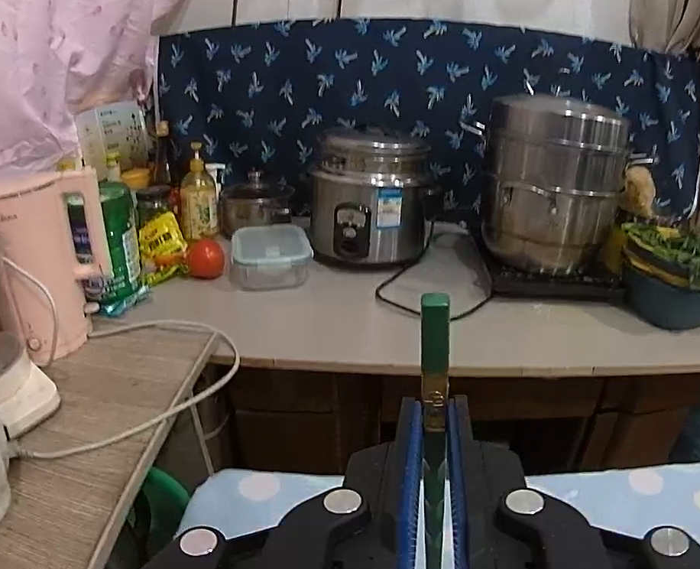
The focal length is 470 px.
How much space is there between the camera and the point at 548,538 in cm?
6.3

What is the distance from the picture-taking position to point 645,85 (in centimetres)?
94.0

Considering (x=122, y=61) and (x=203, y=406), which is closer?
(x=203, y=406)

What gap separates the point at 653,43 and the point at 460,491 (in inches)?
53.48

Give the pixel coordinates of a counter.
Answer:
(509, 326)

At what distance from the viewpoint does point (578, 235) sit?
0.787m

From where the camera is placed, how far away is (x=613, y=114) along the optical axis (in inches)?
28.24

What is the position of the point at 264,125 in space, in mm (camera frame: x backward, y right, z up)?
(-1132, -228, 398)

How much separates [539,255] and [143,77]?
3.414 feet

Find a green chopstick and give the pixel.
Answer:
(435, 341)

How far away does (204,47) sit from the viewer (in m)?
1.043

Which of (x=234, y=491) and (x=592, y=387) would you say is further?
(x=592, y=387)

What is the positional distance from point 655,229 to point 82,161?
3.927 feet

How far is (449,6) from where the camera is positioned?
1.044m

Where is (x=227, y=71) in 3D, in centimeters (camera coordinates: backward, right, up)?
(-107.0, -32.5, 52.6)

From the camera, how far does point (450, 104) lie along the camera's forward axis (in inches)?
41.14

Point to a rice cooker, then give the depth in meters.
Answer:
[368,209], 0.872 meters

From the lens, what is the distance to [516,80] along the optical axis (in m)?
0.999

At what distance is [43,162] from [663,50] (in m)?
1.473

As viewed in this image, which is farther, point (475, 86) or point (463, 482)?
point (475, 86)
